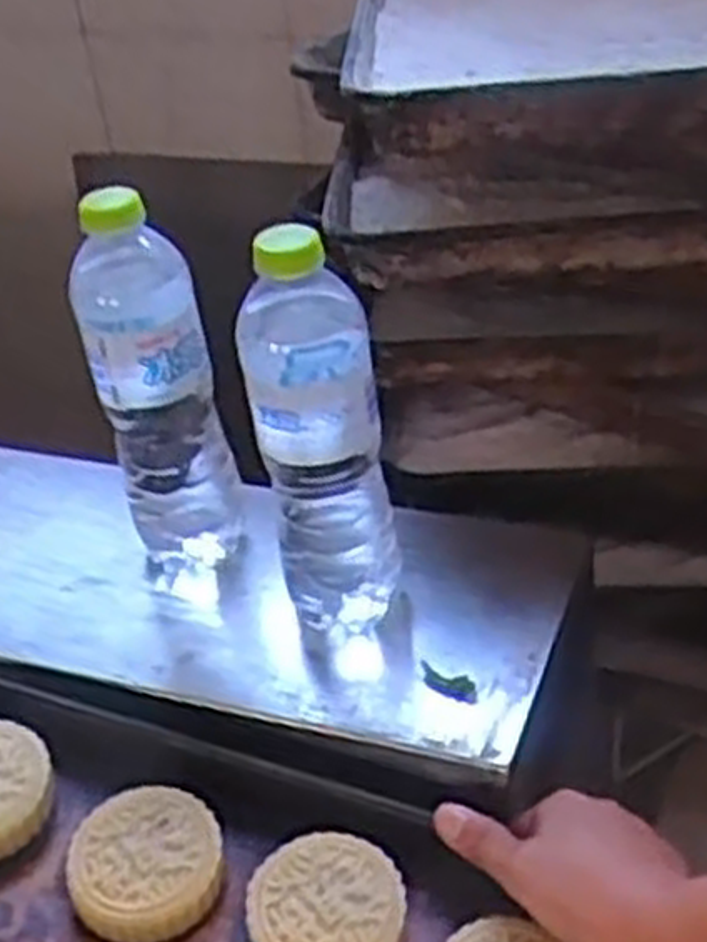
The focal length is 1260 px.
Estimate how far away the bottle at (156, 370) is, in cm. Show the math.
Opposite edges: (101, 187), (214, 605)
True span ≈ 23.8 cm
Span in pixels = √((214 − 101)² + (605 − 187)²) = 433 px
Depth = focal length × true span ÷ span in pixels = 1260 × 23.8 ÷ 433 = 69.3 cm
